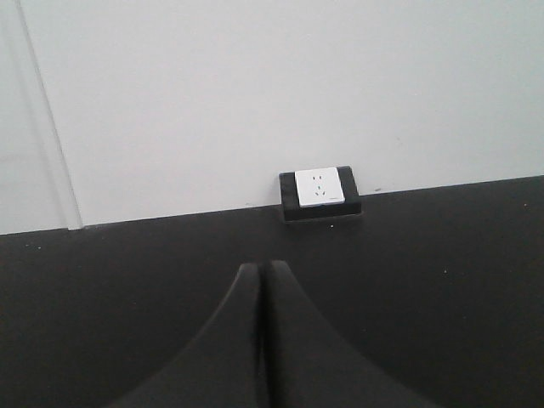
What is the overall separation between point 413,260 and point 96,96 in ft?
2.047

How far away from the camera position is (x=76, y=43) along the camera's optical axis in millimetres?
748

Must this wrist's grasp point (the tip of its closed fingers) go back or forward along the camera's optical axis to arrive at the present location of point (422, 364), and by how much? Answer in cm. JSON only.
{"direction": "forward", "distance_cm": 30.9}

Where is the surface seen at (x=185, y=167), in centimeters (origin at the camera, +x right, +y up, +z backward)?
(-15.6, 3.4, -83.8)

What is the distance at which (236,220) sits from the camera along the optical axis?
0.811 m

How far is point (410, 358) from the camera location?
1.439ft

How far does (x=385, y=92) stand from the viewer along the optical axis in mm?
796

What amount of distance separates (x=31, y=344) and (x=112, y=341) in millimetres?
105

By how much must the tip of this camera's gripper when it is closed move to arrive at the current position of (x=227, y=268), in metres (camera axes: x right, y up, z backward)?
(-0.056, -0.101, -0.529)

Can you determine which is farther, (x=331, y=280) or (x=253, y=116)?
(x=253, y=116)

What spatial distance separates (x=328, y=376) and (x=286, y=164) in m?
0.783

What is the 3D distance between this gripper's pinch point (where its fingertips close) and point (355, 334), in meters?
0.401

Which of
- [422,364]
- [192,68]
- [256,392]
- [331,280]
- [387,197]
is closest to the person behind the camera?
[256,392]

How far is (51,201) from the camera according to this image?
2.794ft

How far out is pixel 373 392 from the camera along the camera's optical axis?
0.060 meters

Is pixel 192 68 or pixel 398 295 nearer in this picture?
pixel 398 295

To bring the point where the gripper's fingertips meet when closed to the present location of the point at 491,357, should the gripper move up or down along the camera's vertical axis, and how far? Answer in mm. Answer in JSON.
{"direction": "down", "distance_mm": 147}

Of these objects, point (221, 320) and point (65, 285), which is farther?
point (65, 285)

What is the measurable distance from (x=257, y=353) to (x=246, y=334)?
1.3 centimetres

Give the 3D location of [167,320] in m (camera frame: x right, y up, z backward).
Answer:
(-0.125, -0.177, -0.544)

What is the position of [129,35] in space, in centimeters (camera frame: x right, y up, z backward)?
(-23.8, 26.7, -74.7)

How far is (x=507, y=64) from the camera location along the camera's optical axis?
30.87 inches

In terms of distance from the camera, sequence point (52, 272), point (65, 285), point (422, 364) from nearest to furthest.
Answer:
1. point (422, 364)
2. point (65, 285)
3. point (52, 272)

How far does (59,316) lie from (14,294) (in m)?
0.122

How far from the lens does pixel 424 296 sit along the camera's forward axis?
0.533 meters

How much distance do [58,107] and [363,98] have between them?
57.8cm

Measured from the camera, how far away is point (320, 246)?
2.230ft
